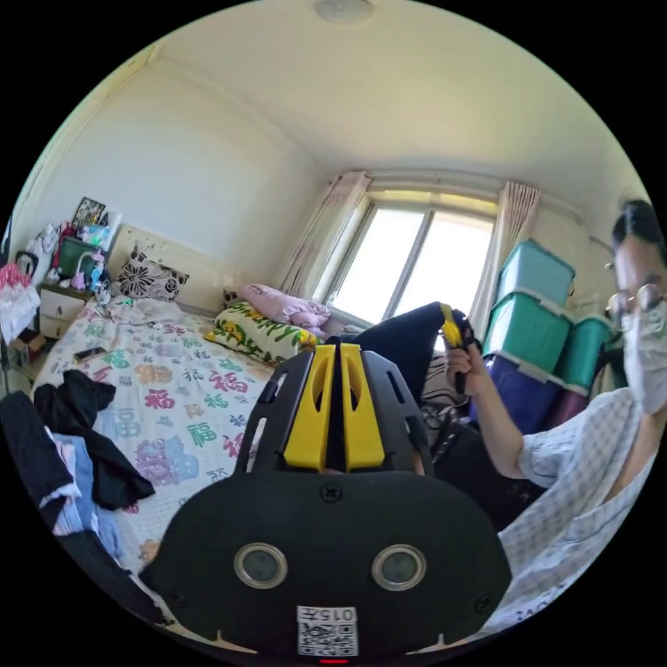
- If you stretched a string from the spot at pixel (438, 205) straight to the spot at pixel (182, 269), how long would it be?
- Somewhere around 9.5 feet.
- Give me the range from the camera to the spot at pixel (448, 210).
- It's 5.5 feet away.
- How far back from the lens is the spot at pixel (198, 231)?
- It's about 5.1 feet away.
- Depth of the spot at pixel (231, 188) from the viewer?
- 5.2 feet.
- Camera distance of the spot at pixel (248, 176)?
- Depth: 5.4 feet.
- Please tell me the depth of the spot at pixel (182, 269) as seen from the camera.
- The depth is 5.1 feet.
